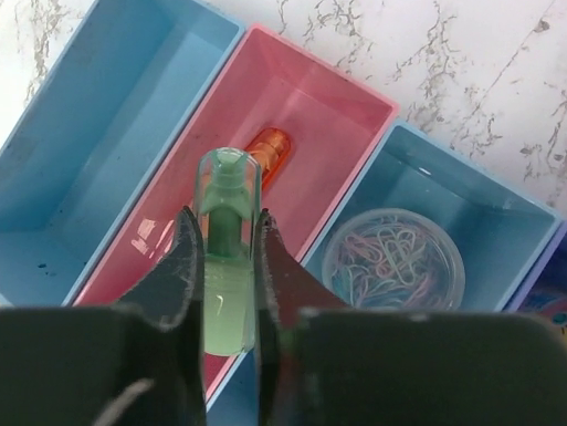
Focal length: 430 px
Tool tip moves 7 centimetres along its heading. Still short of the pink bin at (272,84) afterwards? Return a boolean. -> True
Which way is the pink bin at (272,84), left or right of the gripper jaws? Use a full sentence. -> To center on the pink bin at (272,84), the arm must translate right.
What's the distance between the gripper's fingertips and the light blue bin at (149,48)? (in centimeters) Use a full sentence. -> Distance from the claw tips to the light blue bin at (149,48) is estimated at 15.7 centimetres.
